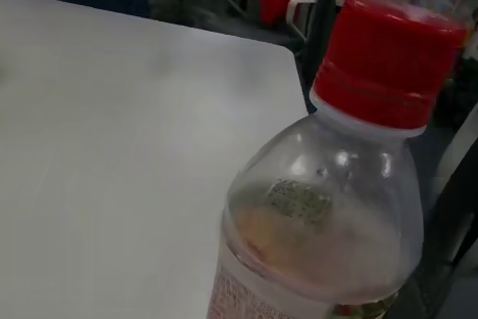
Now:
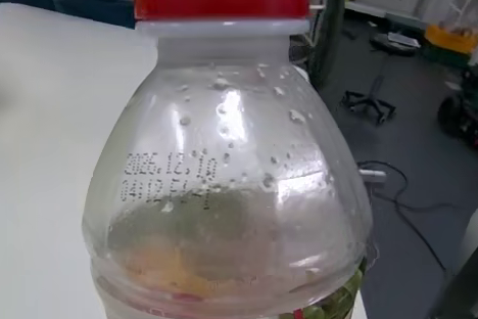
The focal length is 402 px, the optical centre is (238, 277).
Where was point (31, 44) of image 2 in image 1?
[30, 24]
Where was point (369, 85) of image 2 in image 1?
hidden
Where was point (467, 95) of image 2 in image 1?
[461, 88]
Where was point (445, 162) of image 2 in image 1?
[439, 152]
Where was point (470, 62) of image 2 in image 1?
[464, 56]
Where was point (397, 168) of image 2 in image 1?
hidden
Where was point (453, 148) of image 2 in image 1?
[447, 139]
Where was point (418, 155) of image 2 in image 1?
[411, 147]
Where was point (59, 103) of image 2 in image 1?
[58, 74]
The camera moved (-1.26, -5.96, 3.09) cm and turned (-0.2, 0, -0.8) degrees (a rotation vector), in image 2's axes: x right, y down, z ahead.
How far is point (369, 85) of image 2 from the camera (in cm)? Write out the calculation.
Match in image 1: hidden, so can't triangulate
Depth by eye ~ 322.3 cm
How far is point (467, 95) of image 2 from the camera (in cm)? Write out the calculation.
Match in image 1: (461, 88)
Lens distortion: small
Corrected for the turn = (461, 88) rotated by (0.2, 0, 0.8) degrees = (464, 89)
Disparity in y = 89 - 95 = -6 px, too small to triangulate
Depth by eye ~ 311.4 cm
